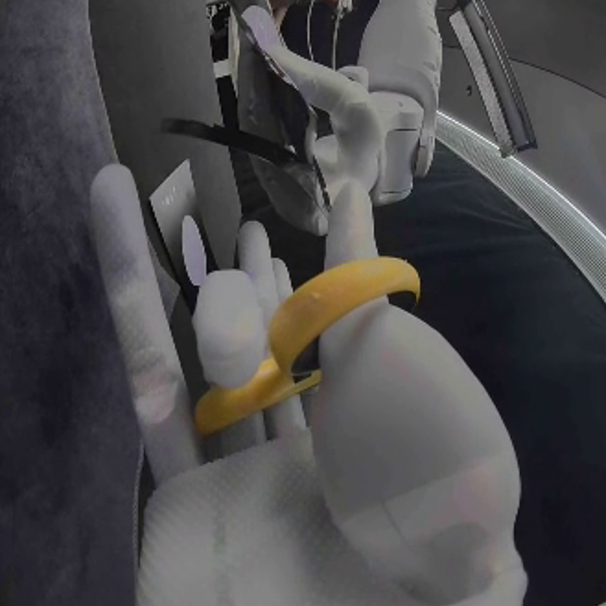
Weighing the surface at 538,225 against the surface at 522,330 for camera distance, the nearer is the surface at 522,330.
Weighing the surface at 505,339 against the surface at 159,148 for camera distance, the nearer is the surface at 159,148.
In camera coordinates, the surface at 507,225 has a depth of 117.8 cm.
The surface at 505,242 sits 110.0 cm from the camera.
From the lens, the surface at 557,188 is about 88.5 cm away.
